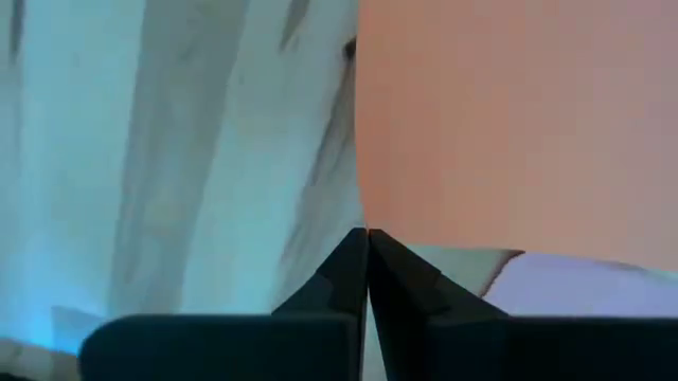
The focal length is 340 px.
estimated depth of the orange sheet @ (387, 217) = 19 centimetres.
pixel (127, 46) to the orange sheet @ (387, 217) dist = 15 centimetres.
pixel (278, 18) depth from viewpoint = 15 centimetres.
camera proximity pixel (112, 241) vs pixel (127, 46) = Pixel (127, 46).
estimated depth of pixel (137, 41) = 16 centimetres.
